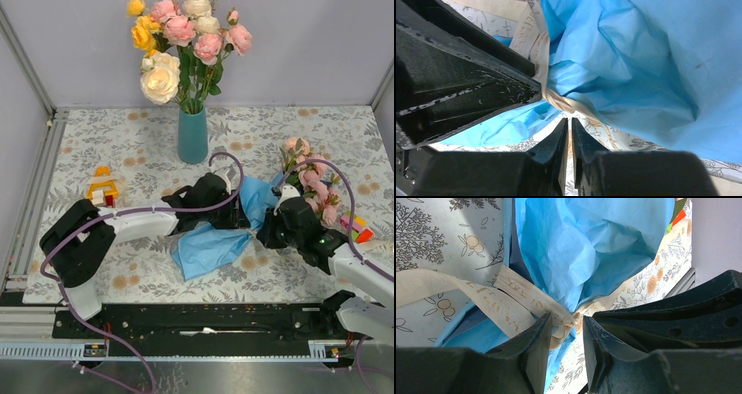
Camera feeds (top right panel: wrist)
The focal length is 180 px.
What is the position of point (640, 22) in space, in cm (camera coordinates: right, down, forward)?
(4.2, -4.6, 10.6)

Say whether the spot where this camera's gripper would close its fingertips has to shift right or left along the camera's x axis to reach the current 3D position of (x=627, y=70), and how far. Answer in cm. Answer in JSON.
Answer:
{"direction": "right", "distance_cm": 4.0}

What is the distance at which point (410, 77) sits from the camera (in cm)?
9.0

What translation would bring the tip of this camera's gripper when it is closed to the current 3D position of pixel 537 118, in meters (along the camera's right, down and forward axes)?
(-0.034, 0.002, 0.035)

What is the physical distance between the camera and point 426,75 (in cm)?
9.3

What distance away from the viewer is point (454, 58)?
0.094m

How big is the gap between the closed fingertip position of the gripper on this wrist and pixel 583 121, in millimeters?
62

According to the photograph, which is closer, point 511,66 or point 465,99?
point 465,99

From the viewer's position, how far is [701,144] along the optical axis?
11.2 cm

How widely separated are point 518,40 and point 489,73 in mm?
73

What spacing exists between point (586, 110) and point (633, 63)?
50 mm

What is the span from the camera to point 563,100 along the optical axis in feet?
0.493

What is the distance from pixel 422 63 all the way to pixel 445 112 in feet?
0.106

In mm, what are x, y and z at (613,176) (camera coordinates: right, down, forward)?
(8, 15, 34)

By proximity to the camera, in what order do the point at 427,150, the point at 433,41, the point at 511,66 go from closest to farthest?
the point at 433,41
the point at 511,66
the point at 427,150

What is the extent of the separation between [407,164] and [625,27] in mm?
475

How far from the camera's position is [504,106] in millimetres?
122

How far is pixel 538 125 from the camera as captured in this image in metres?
0.187

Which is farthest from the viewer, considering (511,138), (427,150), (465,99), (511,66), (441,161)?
(427,150)

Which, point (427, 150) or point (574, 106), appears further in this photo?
point (427, 150)

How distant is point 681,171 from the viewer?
1.24 inches

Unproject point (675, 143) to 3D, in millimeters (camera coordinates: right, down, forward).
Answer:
(71, 29, 119)

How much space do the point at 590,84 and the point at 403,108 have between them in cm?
11.6

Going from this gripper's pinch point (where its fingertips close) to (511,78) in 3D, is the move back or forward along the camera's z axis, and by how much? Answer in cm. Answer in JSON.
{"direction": "back", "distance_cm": 3.6}

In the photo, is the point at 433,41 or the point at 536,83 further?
the point at 536,83

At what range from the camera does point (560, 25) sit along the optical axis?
0.149m

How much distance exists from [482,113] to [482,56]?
3.8 cm
